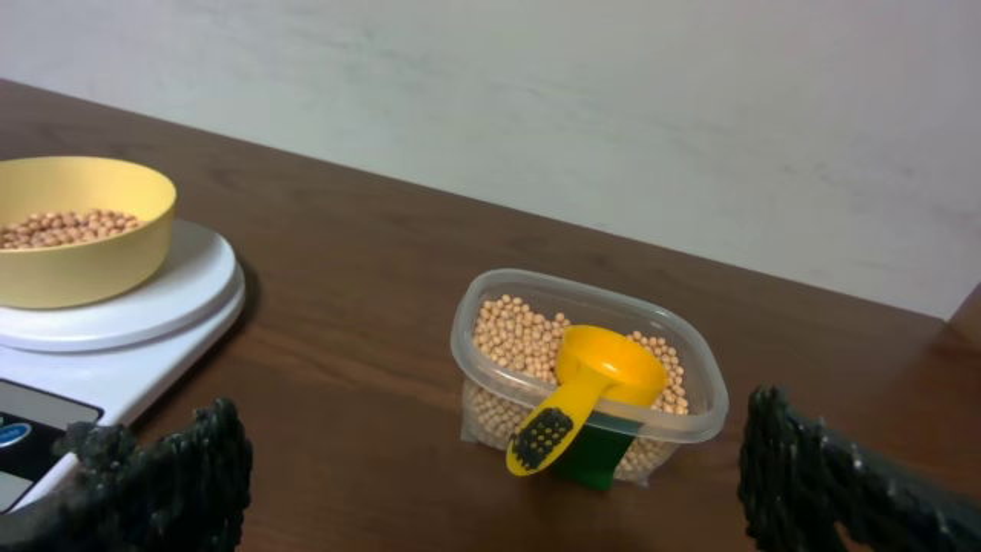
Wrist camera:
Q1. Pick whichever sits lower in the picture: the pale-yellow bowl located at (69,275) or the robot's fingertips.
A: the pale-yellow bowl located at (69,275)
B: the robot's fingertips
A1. B

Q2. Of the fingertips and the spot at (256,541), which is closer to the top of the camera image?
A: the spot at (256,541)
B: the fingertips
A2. B

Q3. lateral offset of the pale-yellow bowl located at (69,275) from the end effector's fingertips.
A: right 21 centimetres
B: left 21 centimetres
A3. B

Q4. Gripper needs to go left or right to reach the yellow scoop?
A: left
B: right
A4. B

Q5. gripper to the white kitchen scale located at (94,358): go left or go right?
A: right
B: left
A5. B

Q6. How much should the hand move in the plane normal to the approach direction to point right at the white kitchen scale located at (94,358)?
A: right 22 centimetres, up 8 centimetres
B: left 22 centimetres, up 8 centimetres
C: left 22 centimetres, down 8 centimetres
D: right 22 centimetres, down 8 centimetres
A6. C

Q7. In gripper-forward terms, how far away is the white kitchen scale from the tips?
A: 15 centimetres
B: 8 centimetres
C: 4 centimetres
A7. A

